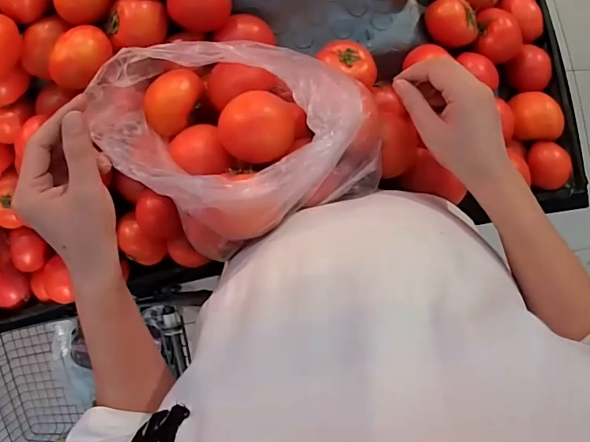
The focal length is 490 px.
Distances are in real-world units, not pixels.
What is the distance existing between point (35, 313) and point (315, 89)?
52.6cm

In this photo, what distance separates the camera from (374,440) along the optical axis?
208 millimetres

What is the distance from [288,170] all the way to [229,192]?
0.047 m

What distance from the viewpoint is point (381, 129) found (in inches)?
18.01

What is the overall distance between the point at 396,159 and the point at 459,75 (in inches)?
4.52

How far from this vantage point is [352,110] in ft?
1.241

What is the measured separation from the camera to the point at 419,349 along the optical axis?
25.7cm

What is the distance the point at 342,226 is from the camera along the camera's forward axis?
1.302 feet

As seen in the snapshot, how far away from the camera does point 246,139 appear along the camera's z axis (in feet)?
1.340

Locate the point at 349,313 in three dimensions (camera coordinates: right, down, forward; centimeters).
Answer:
(3.4, 5.7, 29.5)

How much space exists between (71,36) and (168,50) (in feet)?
0.322

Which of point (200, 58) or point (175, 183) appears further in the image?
point (200, 58)

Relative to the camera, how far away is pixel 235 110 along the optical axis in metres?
0.409

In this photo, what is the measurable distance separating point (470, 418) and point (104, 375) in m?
0.294

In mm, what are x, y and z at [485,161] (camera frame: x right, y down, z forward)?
(160, -55, 392)

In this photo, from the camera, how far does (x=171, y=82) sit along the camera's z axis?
0.442 m

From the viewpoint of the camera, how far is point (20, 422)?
1.093 metres

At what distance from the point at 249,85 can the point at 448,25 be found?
227 millimetres

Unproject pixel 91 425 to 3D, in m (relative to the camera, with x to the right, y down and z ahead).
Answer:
(-0.183, 0.174, 0.376)
